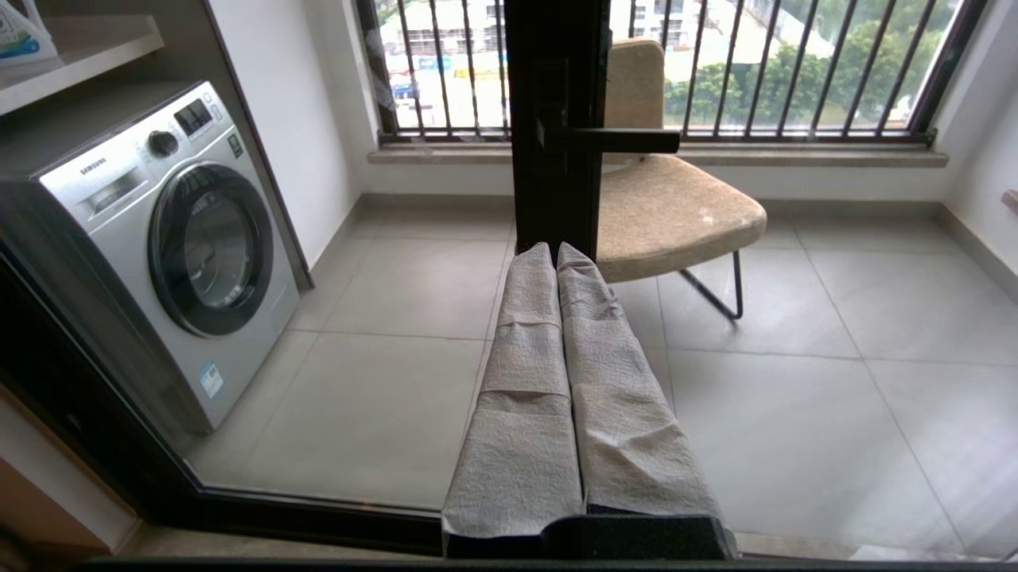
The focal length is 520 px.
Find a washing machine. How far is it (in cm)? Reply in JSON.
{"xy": [136, 156], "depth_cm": 113.3}
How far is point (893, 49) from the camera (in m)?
1.794
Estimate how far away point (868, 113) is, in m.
1.921
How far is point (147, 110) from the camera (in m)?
1.181
